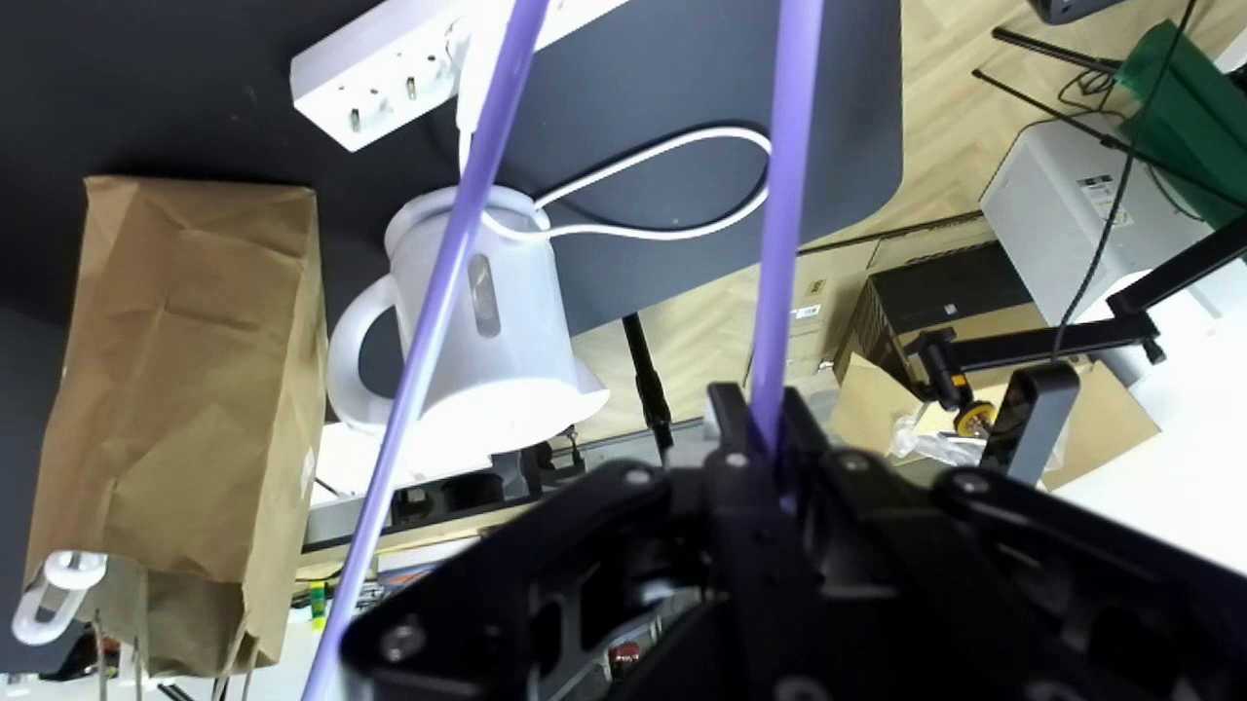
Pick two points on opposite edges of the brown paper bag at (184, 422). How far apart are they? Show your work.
Real size ≈ 34.8 cm
Endpoints: (146, 655), (224, 183)
Size in the image = √((224 − 146)² + (655 − 183)²) = 478 px
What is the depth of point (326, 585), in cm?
167.1
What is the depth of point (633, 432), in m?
3.275
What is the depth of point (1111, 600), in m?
0.100
